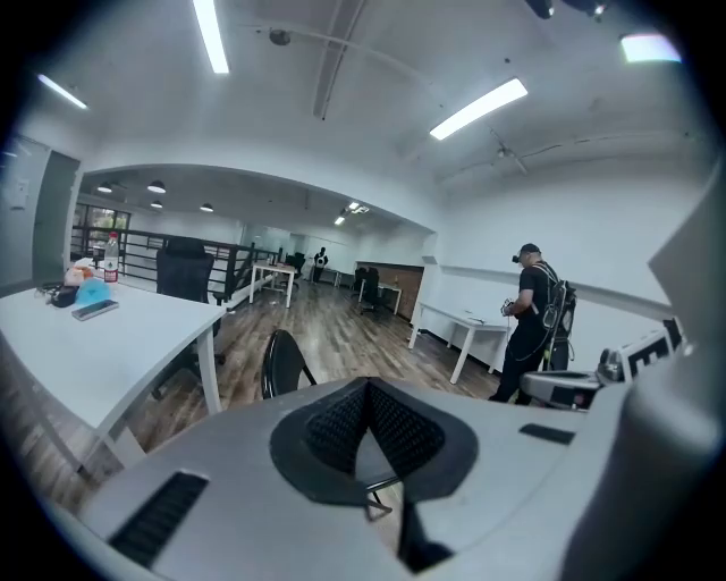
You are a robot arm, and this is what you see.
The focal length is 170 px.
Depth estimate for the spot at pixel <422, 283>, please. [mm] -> 3734 mm
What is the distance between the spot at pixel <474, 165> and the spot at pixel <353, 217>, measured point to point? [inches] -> 150.7 in
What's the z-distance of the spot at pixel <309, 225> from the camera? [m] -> 4.916 m
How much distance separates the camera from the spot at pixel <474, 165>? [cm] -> 220.8 cm
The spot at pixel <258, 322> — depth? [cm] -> 220.5 cm
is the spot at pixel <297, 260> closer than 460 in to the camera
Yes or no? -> yes
